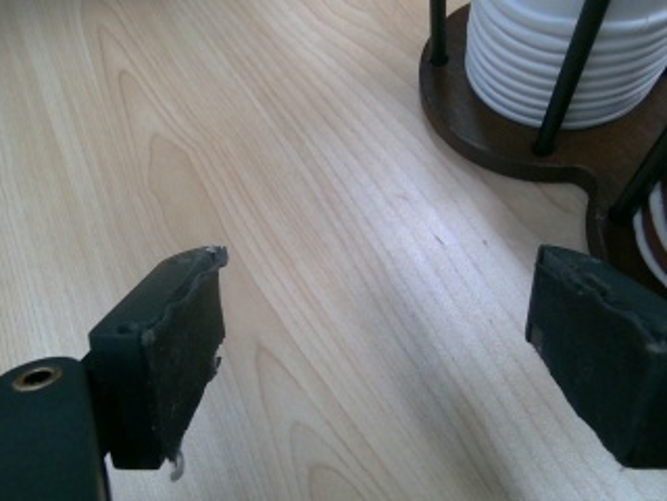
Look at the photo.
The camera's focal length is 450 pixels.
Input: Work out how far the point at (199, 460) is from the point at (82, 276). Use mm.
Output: About 97 millimetres apart.
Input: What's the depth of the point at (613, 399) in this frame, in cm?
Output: It's 7.3 centimetres away.
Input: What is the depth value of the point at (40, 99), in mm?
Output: 255 millimetres or so.
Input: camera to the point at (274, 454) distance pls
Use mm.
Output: Roughly 152 millimetres from the viewpoint.
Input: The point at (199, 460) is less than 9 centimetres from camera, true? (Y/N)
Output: N
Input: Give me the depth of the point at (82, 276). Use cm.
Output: Looks like 19.7 centimetres.
